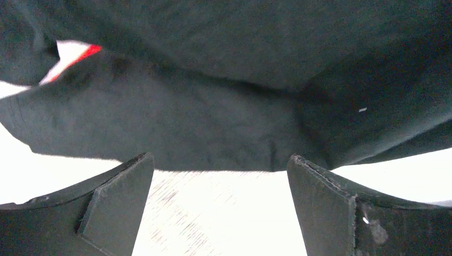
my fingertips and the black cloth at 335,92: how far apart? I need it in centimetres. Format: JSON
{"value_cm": 9.3}
